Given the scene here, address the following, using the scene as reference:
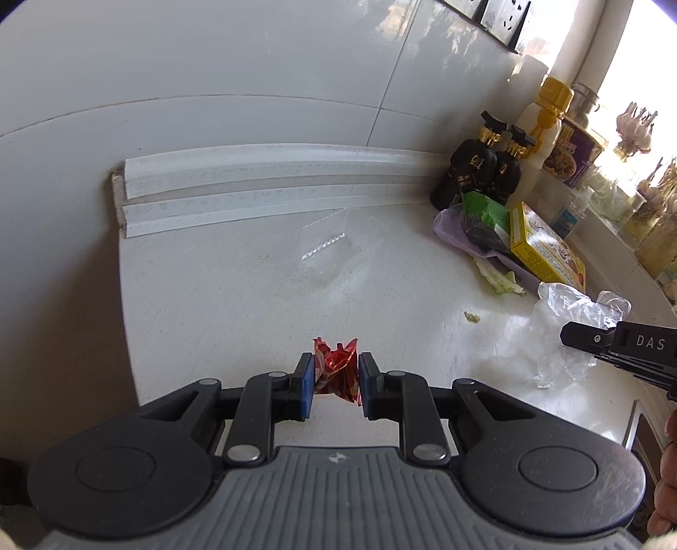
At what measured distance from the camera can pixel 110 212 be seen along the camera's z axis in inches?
8.58

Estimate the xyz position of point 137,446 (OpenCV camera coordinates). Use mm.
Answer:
(-47, 38, 55)

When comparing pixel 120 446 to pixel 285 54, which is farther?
pixel 285 54

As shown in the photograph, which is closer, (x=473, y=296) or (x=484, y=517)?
(x=484, y=517)

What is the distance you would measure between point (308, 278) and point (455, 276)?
0.16 meters

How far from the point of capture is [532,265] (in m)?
0.31

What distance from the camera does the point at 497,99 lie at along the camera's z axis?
1.152 ft

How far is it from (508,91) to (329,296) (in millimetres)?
404

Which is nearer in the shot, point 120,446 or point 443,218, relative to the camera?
point 120,446

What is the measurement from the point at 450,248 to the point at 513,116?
279 mm

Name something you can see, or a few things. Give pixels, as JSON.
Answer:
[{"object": "crumpled red wrapper", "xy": [337, 370]}]

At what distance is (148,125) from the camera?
0.618ft

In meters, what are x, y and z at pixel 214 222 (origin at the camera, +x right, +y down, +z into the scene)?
(-0.112, -0.055, 0.261)

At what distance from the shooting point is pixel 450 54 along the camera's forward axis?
26.5 centimetres

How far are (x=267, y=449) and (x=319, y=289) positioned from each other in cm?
18.6

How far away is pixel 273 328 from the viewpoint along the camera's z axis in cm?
20.9

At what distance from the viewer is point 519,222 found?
1.038 feet

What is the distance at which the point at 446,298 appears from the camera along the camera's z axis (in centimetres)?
28.1
